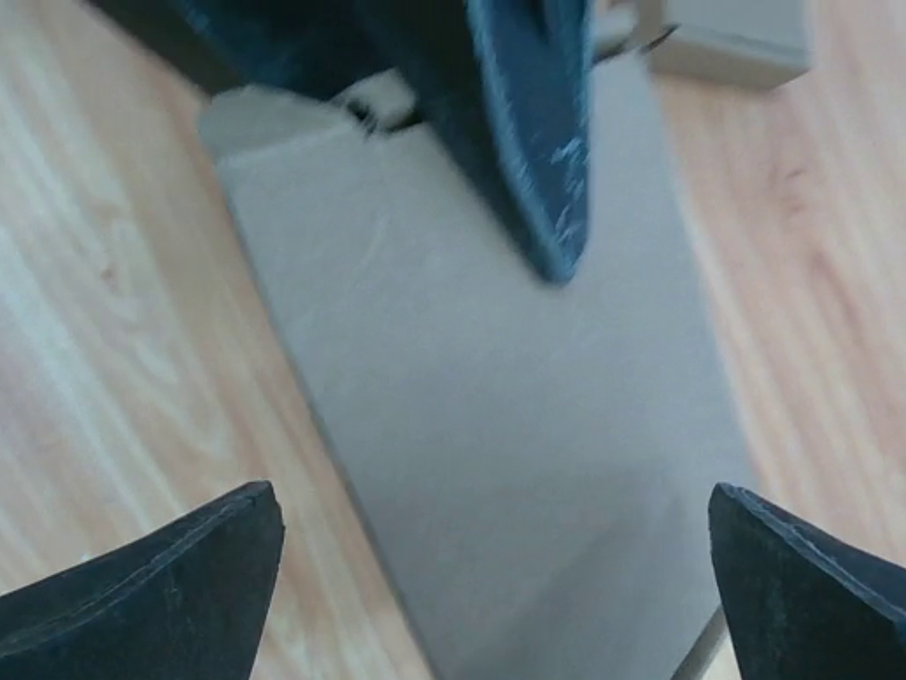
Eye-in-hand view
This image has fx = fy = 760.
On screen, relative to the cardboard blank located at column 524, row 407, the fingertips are lower.
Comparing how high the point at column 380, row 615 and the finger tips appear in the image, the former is lower.
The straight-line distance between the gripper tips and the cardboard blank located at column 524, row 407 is 0.03 meters.
